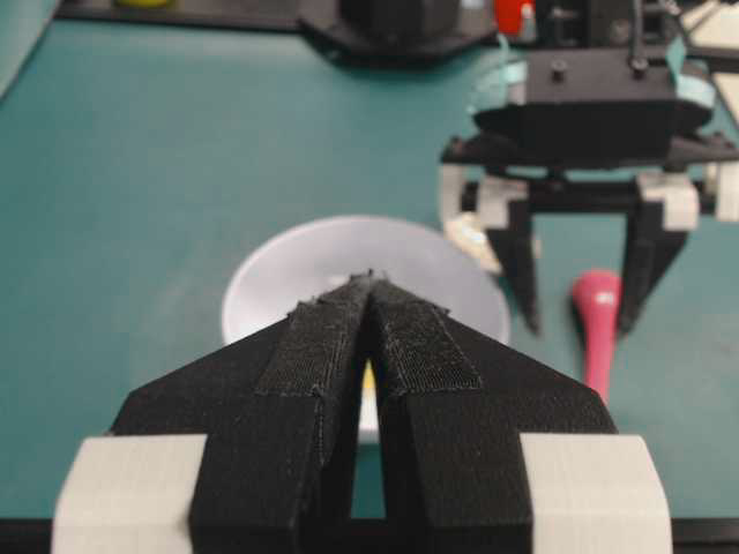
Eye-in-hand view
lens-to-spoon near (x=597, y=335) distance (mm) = 314
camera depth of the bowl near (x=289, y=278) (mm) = 314
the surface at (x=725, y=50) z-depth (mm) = 544
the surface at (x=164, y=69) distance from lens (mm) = 500
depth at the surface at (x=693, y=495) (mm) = 268
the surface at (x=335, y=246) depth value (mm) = 325
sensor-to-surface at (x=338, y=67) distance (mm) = 511
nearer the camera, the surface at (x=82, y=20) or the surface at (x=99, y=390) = surface at (x=99, y=390)
